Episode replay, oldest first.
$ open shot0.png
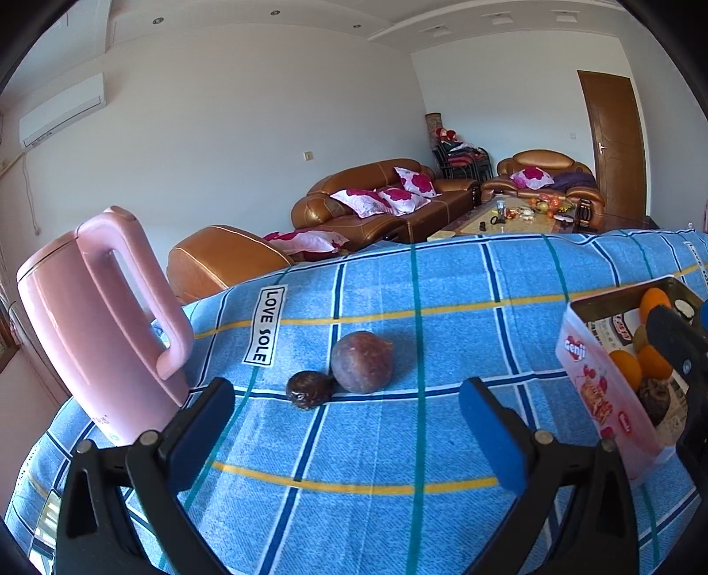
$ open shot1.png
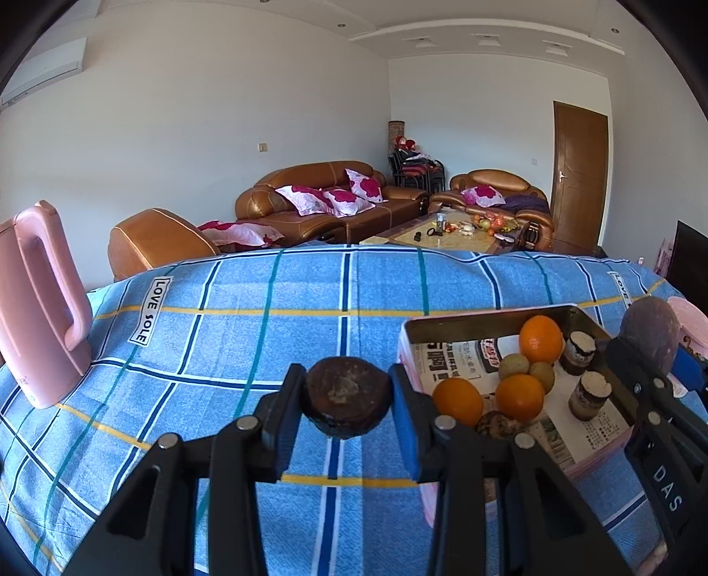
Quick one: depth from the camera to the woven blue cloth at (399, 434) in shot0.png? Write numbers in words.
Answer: seventeen centimetres
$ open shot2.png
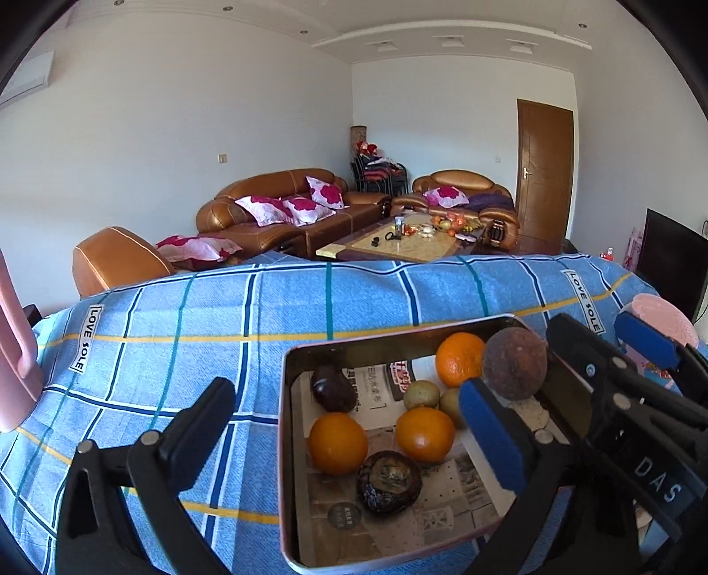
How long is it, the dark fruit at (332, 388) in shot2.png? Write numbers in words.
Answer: four centimetres
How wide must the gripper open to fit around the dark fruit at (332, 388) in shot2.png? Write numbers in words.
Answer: three centimetres
